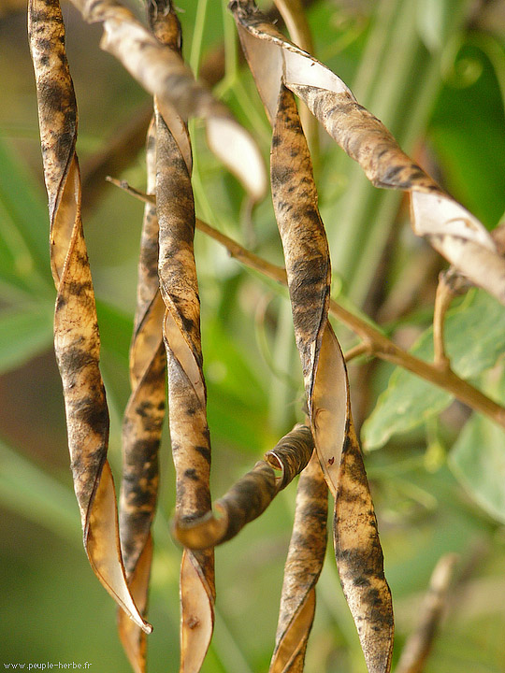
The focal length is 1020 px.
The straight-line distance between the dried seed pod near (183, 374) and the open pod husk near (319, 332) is 1.5 centimetres.
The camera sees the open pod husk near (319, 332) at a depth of 10.5 centimetres.
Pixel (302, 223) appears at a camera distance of 11.1 centimetres.
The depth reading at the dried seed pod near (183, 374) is 10.9 centimetres.
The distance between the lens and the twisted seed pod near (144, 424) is 13.0 centimetres.
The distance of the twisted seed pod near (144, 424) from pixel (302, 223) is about 3.6 centimetres.
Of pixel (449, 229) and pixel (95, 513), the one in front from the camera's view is pixel (449, 229).
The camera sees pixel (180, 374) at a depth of 10.9 centimetres.
